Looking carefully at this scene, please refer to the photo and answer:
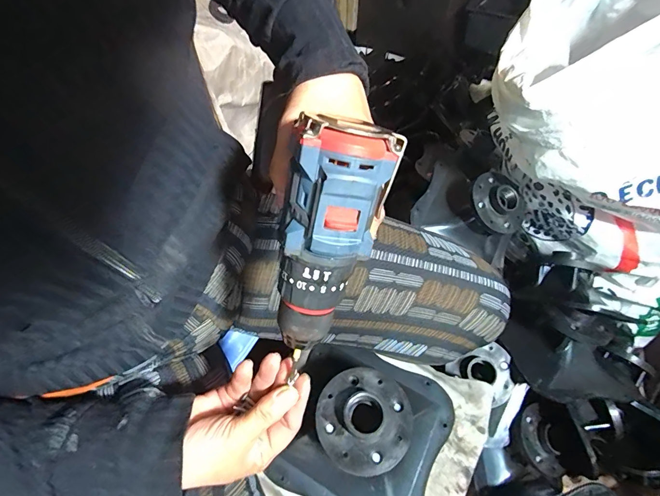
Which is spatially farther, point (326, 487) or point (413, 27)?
point (413, 27)

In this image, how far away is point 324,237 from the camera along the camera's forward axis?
7.77 inches

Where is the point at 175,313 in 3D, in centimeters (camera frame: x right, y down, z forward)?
(-13.5, 5.7, 31.0)

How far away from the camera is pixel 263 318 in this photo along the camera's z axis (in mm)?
425

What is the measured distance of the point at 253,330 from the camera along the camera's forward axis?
44.6cm

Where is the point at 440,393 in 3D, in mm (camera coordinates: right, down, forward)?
(137, 179, 438)

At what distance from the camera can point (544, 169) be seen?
1.505 feet

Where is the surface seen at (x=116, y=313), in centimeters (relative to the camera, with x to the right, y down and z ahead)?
(-15.0, 4.6, 25.0)

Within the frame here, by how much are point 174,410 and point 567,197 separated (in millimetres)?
609

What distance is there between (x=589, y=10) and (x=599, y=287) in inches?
17.46

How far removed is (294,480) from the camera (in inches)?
15.17

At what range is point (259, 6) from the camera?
284 millimetres

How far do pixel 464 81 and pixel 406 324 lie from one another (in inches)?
44.67

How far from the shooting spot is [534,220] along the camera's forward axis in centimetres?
63.3

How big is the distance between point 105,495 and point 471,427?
36.7 centimetres

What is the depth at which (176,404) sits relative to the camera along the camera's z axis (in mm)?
291

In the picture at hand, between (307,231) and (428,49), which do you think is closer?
(307,231)

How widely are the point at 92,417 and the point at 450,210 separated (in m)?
0.52

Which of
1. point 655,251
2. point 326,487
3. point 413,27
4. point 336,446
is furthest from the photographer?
point 413,27

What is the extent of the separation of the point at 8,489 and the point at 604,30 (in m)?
0.88

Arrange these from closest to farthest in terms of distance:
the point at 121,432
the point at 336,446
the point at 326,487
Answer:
the point at 121,432 < the point at 336,446 < the point at 326,487

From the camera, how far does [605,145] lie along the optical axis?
405 mm

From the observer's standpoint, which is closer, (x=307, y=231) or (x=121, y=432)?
(x=307, y=231)
